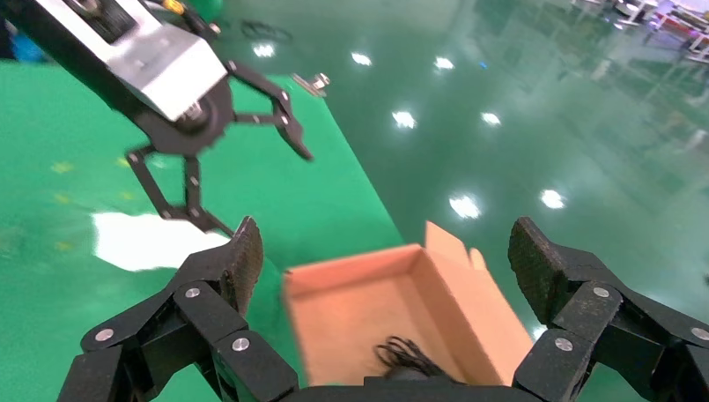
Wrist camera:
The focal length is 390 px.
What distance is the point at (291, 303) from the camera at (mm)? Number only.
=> 429
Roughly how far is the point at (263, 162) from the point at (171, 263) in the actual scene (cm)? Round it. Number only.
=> 21
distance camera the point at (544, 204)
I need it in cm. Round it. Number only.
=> 183
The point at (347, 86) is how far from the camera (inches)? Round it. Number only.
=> 81
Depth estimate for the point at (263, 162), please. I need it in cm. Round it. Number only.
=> 58
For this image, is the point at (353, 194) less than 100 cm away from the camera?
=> Yes
